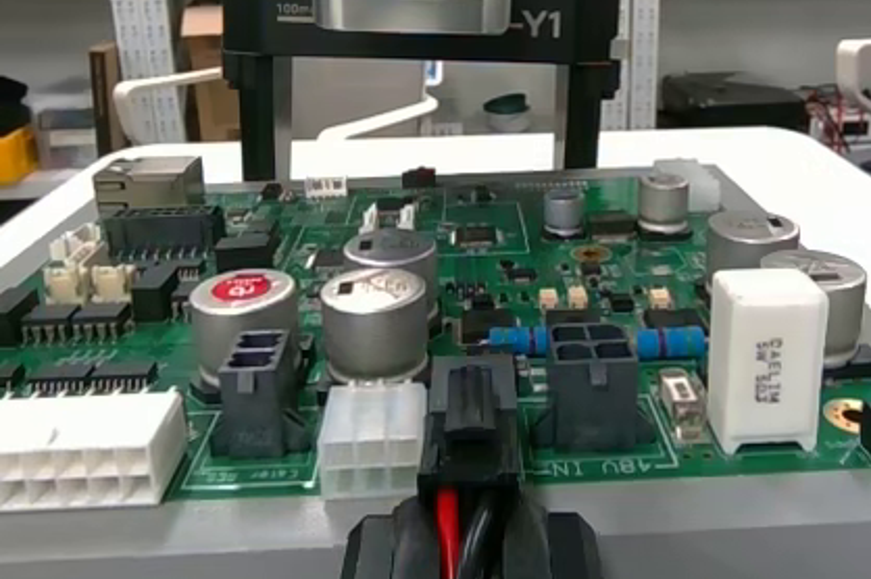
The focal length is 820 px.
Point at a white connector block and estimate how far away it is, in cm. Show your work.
Pixel: (765, 361)
Endpoints: (764, 442), (771, 271)
Size in the image = sqrt((771 - 764)^2 + (442 - 271)^2) = 171 px
Real size: about 2.5 cm
Depth = focal length * real size / size in the image = 820 * 2.5 / 171 = 12.0 cm
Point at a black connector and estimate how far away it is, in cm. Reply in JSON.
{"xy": [469, 425], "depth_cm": 11.0}
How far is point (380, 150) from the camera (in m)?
0.779
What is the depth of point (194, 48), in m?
2.292
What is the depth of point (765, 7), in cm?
267.8
